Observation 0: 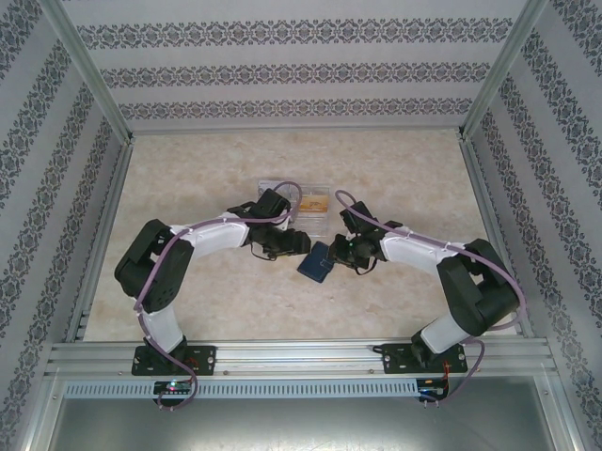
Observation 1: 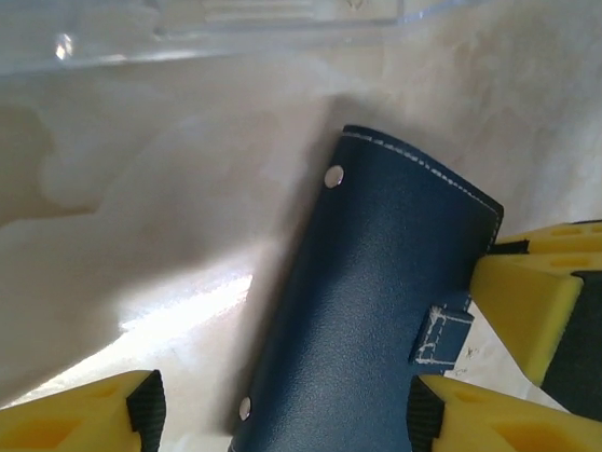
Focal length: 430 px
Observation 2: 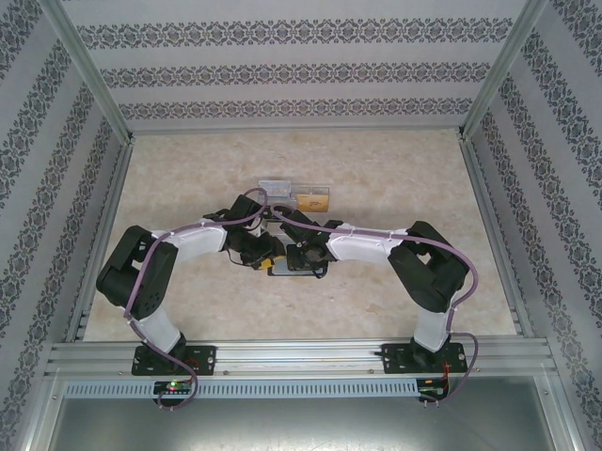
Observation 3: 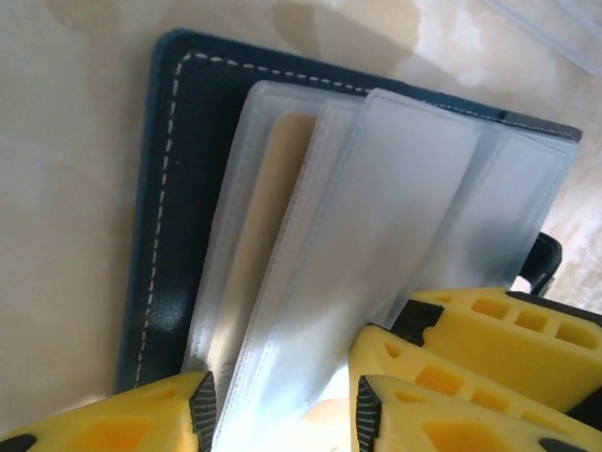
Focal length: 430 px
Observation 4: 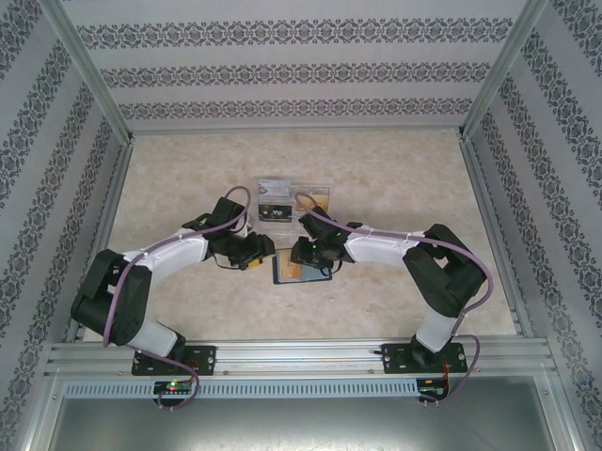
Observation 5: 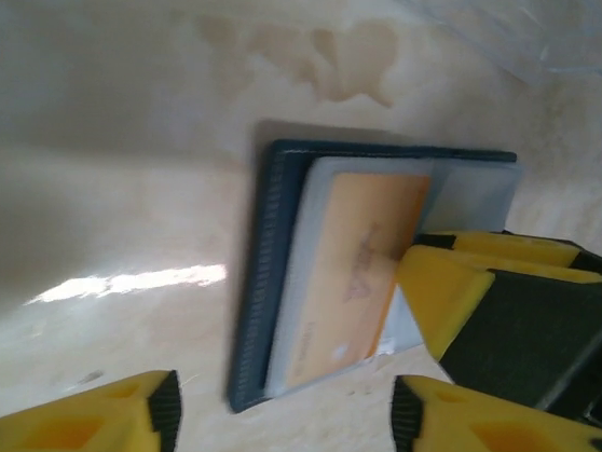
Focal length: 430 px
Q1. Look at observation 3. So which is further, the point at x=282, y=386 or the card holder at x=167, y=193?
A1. The point at x=282, y=386.

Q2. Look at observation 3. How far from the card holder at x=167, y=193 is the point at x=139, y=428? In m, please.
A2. 0.040 m.

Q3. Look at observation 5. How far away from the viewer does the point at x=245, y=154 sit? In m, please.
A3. 0.126 m.

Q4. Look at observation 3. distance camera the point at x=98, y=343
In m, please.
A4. 0.083 m.

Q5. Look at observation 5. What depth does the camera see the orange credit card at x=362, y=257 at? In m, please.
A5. 0.161 m.

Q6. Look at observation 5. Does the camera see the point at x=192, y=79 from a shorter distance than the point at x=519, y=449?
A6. No.

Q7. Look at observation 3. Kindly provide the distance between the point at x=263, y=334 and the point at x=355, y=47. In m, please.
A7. 0.066 m.

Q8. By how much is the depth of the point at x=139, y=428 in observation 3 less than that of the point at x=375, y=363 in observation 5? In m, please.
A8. 0.152 m.

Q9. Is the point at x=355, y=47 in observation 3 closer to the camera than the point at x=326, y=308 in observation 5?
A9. Yes.

